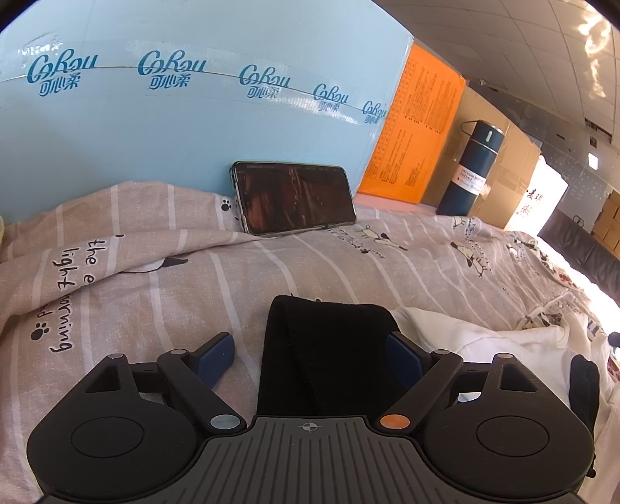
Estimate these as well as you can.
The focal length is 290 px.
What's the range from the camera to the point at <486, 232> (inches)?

Close to 19.9 inches.

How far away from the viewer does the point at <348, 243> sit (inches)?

I'd say 11.3 inches.

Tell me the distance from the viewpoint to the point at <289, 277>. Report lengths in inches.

I'd say 8.0 inches.

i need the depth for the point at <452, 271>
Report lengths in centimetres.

30.4 centimetres.

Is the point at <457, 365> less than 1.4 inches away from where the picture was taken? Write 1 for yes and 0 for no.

0

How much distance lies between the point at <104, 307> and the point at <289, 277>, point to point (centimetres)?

roughly 12.4 centimetres

